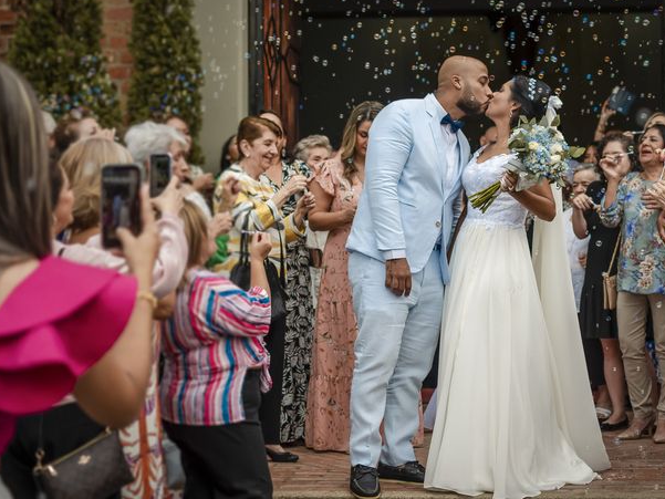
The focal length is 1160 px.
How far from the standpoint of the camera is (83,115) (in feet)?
22.0

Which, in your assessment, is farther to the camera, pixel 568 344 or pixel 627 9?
pixel 627 9

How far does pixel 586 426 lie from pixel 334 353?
5.32 feet

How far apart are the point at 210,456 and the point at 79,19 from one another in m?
4.39

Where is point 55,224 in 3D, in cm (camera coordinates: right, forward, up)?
(-81, 339, 7)

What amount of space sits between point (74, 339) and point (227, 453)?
6.62ft

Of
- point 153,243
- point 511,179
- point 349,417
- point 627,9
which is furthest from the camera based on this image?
point 627,9

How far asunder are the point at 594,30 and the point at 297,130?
6.47 meters

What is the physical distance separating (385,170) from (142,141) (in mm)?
1425

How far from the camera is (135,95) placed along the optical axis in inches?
307

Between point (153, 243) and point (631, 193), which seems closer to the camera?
point (153, 243)

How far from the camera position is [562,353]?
19.4ft

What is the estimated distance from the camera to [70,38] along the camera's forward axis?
7.54 meters

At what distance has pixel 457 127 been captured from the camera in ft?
18.5

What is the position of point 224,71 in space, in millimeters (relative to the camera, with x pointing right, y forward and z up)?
(-790, 8443, 1298)

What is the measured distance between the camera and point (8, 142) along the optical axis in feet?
6.60

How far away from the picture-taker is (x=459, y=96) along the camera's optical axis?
219 inches

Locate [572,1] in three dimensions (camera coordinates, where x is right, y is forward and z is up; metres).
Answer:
(2.77, 13.37, 2.86)

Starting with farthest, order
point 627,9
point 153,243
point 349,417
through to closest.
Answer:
1. point 627,9
2. point 349,417
3. point 153,243

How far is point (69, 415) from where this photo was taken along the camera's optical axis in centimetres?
342

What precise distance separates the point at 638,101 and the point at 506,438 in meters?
10.4

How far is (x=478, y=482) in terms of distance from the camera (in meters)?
5.34

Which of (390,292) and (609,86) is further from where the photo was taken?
(609,86)
